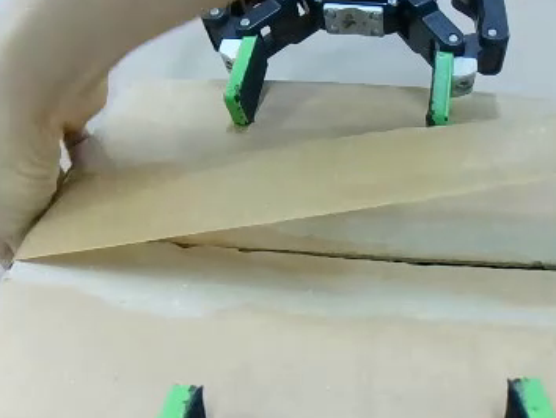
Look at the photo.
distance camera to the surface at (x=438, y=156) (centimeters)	19.4
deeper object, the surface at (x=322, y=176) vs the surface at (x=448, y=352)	surface at (x=322, y=176)
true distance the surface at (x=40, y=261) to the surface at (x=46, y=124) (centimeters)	5.4
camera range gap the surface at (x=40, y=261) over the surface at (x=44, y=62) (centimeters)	2.9
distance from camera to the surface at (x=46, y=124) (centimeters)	20.5
